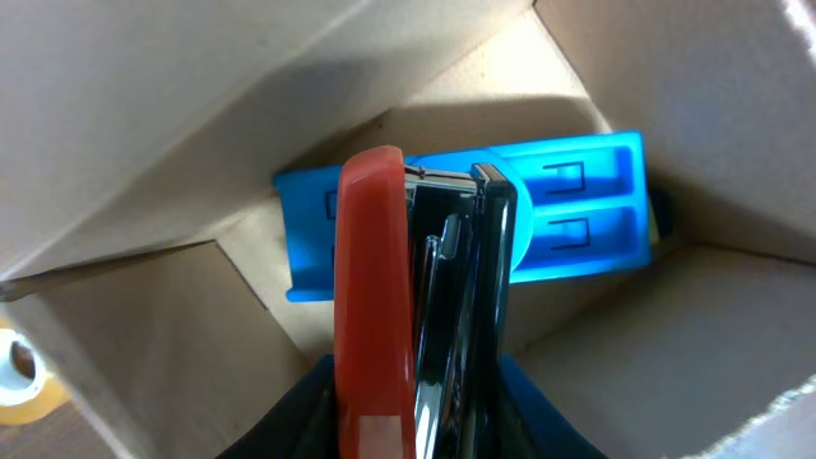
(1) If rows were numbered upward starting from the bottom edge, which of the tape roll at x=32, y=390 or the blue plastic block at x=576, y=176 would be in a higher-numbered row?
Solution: The blue plastic block
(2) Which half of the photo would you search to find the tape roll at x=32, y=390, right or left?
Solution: Left
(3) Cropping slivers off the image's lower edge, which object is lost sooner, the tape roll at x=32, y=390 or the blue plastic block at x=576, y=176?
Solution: The tape roll
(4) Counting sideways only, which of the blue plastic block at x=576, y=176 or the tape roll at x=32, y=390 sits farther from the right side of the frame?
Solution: The tape roll
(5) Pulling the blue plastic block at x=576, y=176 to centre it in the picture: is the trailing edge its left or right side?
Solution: Right
